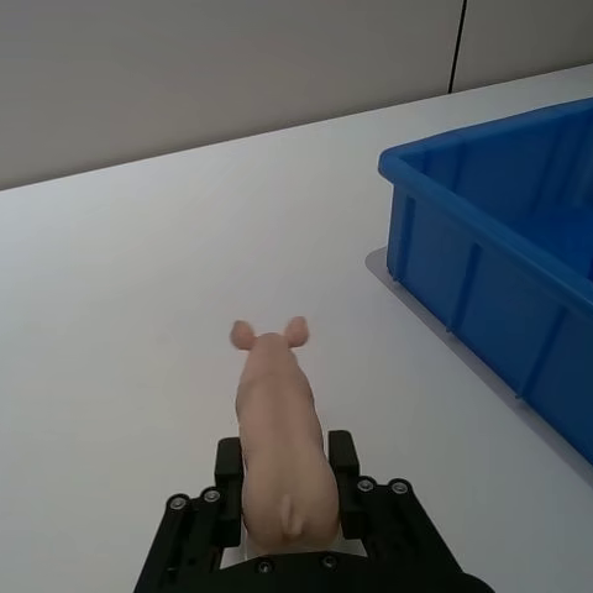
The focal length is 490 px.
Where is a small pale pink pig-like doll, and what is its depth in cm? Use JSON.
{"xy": [290, 503], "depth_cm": 14.5}
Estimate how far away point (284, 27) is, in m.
0.41
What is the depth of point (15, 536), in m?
0.17
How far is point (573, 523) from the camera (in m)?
0.17
